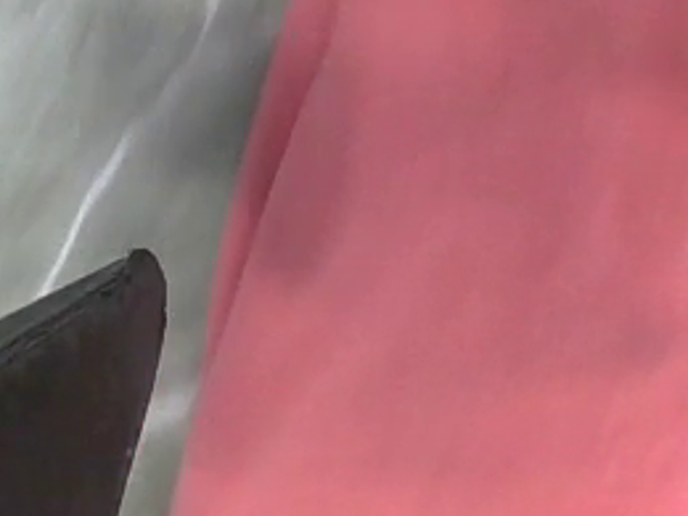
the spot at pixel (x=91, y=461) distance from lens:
133 mm
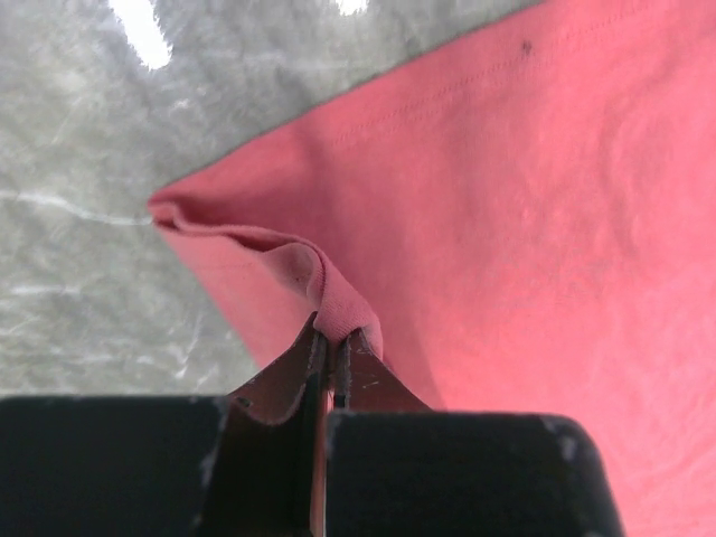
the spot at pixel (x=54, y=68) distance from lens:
143 mm
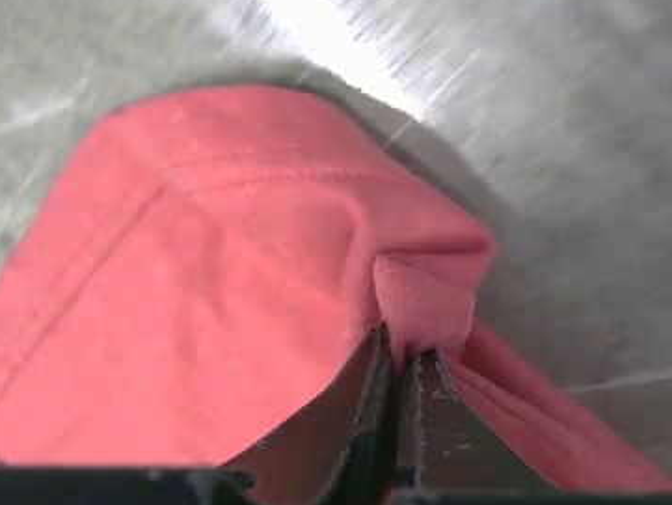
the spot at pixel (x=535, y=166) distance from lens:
149 mm
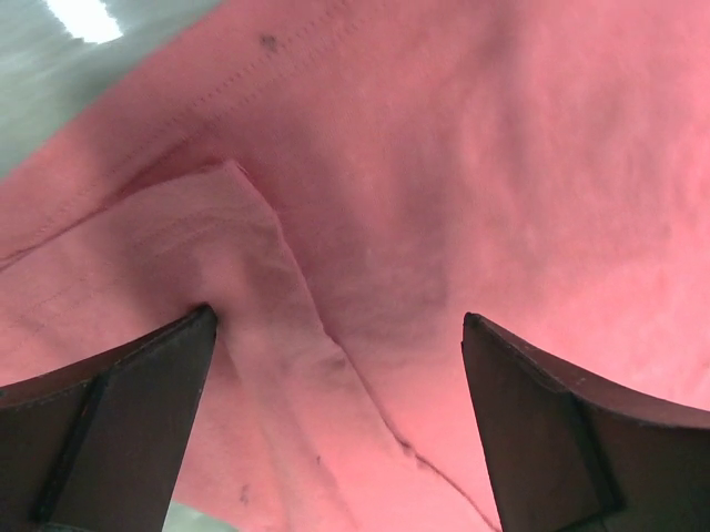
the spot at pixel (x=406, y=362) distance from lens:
191 mm
